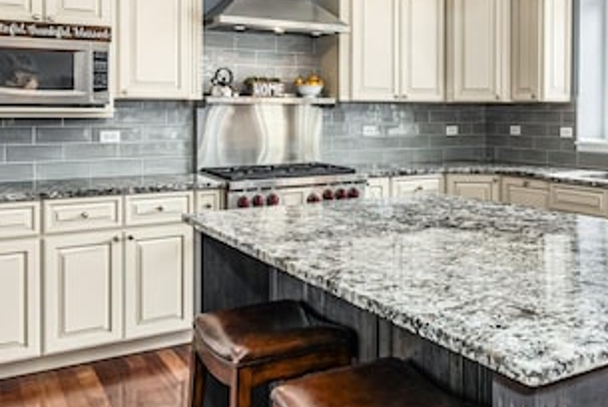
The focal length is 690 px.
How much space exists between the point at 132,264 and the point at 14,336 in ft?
2.03

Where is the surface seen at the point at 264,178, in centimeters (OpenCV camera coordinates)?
(-22, -16, 414)

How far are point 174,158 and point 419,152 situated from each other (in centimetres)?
194

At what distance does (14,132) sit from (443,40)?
2.90 meters

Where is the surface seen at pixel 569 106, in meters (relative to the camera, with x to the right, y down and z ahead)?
(1.95, -0.71, 4.83)

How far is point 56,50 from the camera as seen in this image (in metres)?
3.81

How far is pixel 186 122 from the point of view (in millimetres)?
4592

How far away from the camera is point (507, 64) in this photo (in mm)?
4886

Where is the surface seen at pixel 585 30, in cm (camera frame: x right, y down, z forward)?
(204, -125, 470)

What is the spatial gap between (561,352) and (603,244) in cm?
95

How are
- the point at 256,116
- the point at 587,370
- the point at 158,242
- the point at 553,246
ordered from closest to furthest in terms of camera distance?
the point at 587,370 < the point at 553,246 < the point at 158,242 < the point at 256,116

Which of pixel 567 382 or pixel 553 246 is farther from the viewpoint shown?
pixel 553 246

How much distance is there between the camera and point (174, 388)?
3549 millimetres

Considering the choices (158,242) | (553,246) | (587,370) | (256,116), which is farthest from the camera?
(256,116)

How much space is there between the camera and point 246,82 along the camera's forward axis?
15.4ft

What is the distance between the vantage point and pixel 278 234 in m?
2.21

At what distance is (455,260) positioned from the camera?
71.6 inches

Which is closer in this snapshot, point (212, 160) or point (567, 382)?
point (567, 382)

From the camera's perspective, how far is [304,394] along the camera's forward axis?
5.46 ft

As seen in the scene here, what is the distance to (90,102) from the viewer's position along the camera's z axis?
3.90 m

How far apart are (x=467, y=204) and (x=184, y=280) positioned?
190 centimetres

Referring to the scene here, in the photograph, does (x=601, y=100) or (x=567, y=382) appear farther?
(x=601, y=100)

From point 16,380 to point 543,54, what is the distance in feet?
12.1
